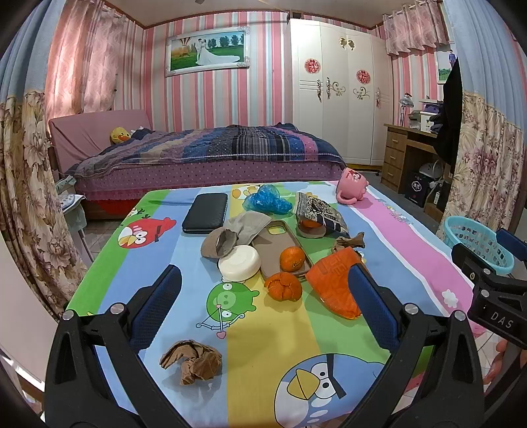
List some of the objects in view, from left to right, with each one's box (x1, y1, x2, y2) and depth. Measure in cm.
yellow plush toy: [110, 127, 131, 144], 180.2 cm
crumpled brown paper: [159, 340, 222, 385], 13.0 cm
black leather wallet: [182, 193, 228, 234], 41.7 cm
white round container: [218, 245, 261, 282], 27.3 cm
blue plastic bag: [242, 185, 293, 215], 41.5 cm
brown phone case: [251, 220, 313, 280], 33.6 cm
orange cloth pouch: [305, 247, 361, 320], 22.4 cm
crumpled brown paper: [332, 232, 365, 253], 29.7 cm
pink mug: [336, 168, 369, 205], 47.9 cm

